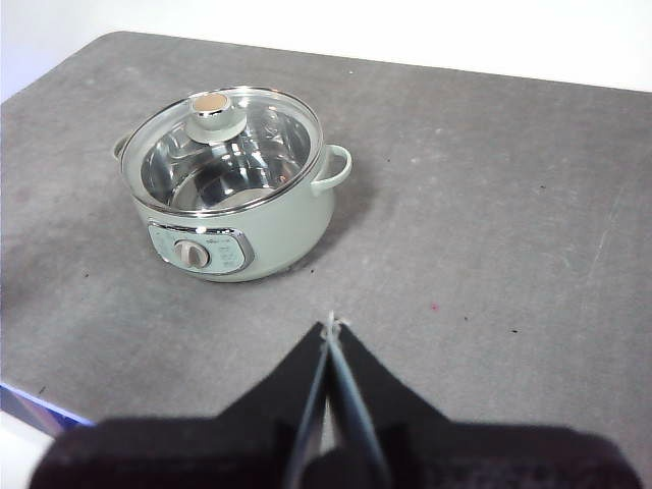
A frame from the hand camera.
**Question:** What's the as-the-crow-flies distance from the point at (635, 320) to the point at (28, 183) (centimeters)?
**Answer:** It comes to 86.3 centimeters.

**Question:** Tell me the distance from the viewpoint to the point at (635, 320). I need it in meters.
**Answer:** It's 0.498 meters away.

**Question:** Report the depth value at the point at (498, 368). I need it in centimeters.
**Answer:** About 47.8 centimeters from the camera.

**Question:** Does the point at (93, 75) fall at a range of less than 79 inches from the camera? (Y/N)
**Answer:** Y.

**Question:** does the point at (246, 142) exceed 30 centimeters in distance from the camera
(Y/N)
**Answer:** Y.

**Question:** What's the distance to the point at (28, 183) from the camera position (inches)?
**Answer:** It's 28.9 inches away.

